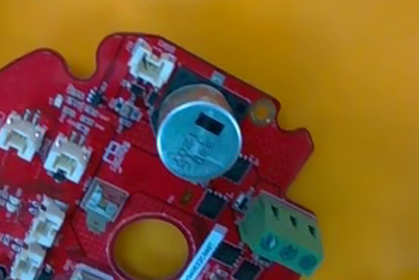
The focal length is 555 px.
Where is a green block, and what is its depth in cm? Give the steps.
Location: (282, 235)
Opposite edges: (244, 218), (322, 251)
Apparent size = √((322 − 244)² + (251 − 218)²) = 85 px
True size ≈ 1.9 cm
Depth = focal length × true size ÷ apparent size = 555 × 1.9 ÷ 85 = 12.4 cm
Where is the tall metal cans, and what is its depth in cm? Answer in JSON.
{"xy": [192, 134], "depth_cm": 10.4}
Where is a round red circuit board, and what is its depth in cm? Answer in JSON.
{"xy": [124, 217], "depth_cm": 13.0}
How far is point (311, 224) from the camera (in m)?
0.13
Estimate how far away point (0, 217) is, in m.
0.13
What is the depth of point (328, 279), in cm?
13.9
